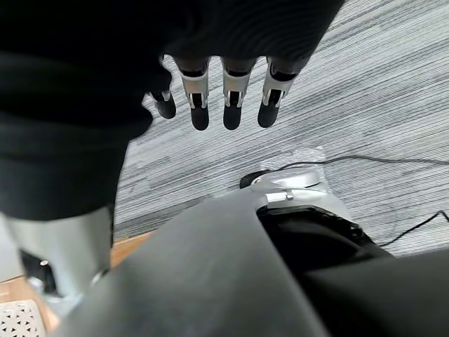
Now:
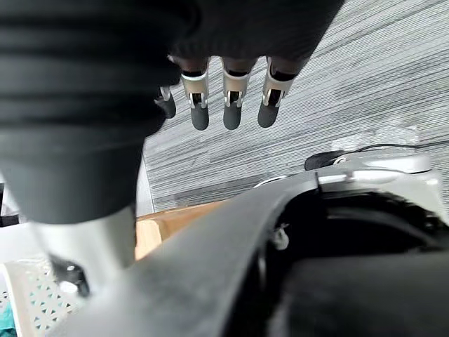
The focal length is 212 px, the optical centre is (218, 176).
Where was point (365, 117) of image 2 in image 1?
[283, 140]
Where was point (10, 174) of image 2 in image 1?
out of view
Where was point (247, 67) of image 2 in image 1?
on the gripper
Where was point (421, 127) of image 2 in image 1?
[325, 147]
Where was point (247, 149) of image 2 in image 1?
[186, 173]
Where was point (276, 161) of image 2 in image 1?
[214, 183]
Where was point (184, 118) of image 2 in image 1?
hidden
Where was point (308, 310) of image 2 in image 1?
on the gripper
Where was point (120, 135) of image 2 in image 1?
on the gripper
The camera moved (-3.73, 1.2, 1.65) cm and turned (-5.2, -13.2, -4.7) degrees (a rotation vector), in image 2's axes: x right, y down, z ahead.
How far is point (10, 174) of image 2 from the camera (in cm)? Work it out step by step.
Match in image 1: out of view, so can't triangulate
Depth ≈ 5.2 cm
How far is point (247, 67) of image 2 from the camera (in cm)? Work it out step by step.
Match in image 1: it moves with the camera, so can't triangulate
Depth ≈ 12.9 cm
